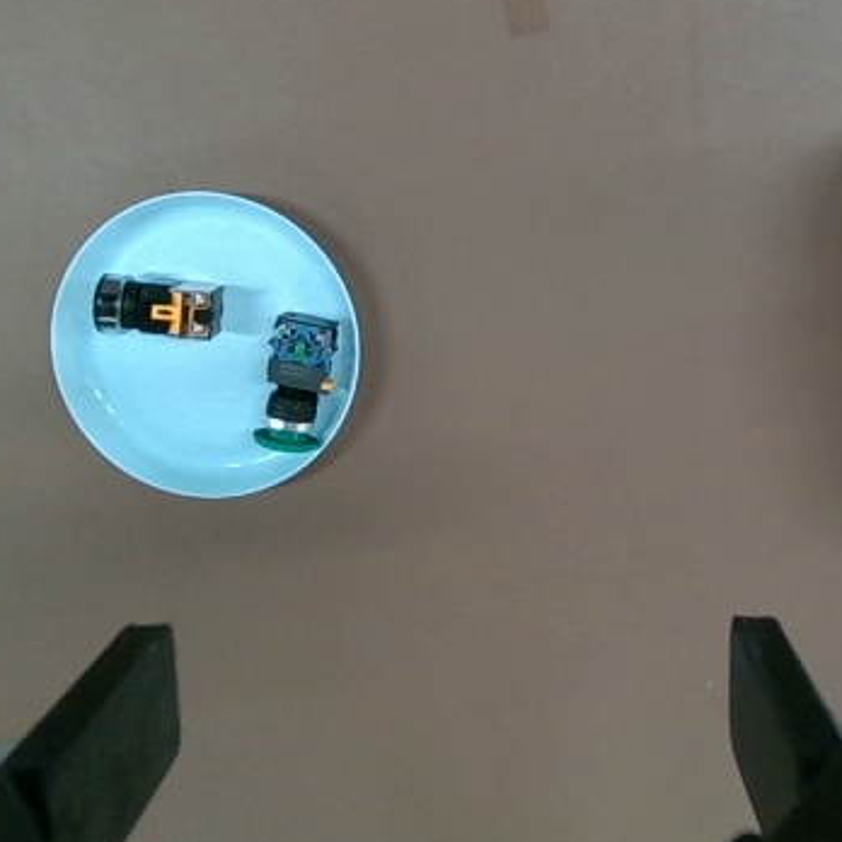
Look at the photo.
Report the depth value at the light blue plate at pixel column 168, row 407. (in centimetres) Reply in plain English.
Measured from the camera, the light blue plate at pixel column 168, row 407 is 57.7cm away.
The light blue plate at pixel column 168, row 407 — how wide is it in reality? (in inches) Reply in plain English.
The true width of the light blue plate at pixel column 168, row 407 is 7.3in.
